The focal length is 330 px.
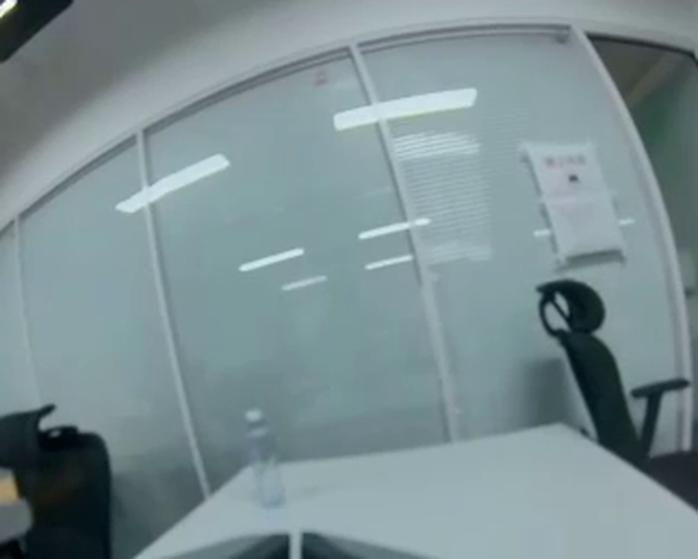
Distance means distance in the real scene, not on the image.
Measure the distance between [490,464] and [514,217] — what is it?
0.920 m

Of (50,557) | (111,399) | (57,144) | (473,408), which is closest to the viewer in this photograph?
(50,557)

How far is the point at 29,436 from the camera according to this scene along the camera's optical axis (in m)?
0.429

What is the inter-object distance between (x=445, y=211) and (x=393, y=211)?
0.633 ft

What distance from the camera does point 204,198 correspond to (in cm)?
139.1

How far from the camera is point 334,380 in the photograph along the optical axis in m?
1.186

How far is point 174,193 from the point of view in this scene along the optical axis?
4.651 feet

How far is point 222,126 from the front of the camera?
1.450 m

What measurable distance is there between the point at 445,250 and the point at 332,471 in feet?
2.858

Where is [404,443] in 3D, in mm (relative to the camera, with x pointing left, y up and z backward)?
(-225, -598, -1114)

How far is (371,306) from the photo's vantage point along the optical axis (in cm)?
122.4

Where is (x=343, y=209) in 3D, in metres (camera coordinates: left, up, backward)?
(0.018, 0.273, -1.306)

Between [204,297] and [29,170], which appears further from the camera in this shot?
[29,170]

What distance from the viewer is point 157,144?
1488mm

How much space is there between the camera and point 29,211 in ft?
5.169

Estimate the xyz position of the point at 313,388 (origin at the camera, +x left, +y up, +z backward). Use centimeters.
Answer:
(13.2, -41.4, -118.8)

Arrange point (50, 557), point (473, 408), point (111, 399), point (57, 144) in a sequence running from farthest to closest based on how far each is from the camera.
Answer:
point (57, 144) > point (111, 399) > point (473, 408) > point (50, 557)

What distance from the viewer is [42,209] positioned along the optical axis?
5.102 feet

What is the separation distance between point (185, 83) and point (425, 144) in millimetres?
1248

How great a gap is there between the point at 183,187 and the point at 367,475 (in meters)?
1.419

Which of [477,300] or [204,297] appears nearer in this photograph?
[477,300]

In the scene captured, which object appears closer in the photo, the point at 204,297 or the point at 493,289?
the point at 493,289

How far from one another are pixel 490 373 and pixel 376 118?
1.093m
